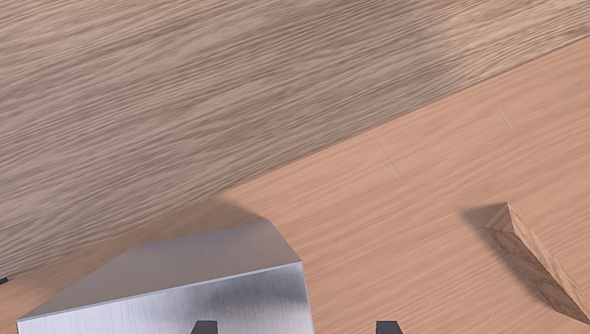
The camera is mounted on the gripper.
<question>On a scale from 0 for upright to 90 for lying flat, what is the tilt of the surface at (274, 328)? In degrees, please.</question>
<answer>90</answer>
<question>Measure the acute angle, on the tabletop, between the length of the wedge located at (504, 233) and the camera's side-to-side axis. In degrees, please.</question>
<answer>48</answer>
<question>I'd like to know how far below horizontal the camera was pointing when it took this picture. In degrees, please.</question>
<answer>82</answer>
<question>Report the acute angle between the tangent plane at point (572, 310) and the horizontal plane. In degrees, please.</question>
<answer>90</answer>
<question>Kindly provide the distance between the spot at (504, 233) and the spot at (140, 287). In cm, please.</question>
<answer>28.6</answer>
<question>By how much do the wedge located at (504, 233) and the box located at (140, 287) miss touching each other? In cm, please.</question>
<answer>18.3</answer>
